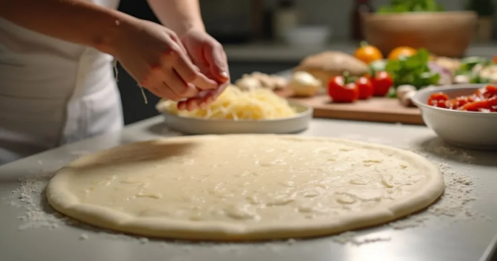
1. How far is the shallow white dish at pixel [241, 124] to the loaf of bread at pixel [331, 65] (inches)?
16.4 inches.
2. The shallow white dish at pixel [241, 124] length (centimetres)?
21.6 centimetres.
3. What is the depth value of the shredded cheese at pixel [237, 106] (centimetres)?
133.1 centimetres.
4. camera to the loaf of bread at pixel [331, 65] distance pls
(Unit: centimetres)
166.6 centimetres.
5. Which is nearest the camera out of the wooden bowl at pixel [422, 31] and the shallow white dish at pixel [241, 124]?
The shallow white dish.
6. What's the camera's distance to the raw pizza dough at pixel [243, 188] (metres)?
1.026 metres.
